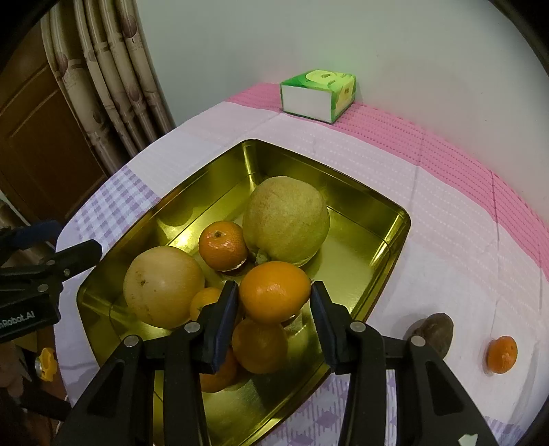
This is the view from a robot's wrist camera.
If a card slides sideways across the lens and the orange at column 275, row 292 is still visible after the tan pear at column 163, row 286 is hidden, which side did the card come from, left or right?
left
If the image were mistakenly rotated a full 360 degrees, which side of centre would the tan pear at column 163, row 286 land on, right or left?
left
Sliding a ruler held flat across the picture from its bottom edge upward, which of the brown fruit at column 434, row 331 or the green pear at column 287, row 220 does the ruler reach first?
the brown fruit
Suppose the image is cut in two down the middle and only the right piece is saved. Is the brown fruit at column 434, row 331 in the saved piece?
yes
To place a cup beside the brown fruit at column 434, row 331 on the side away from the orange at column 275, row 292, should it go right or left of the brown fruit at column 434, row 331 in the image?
right
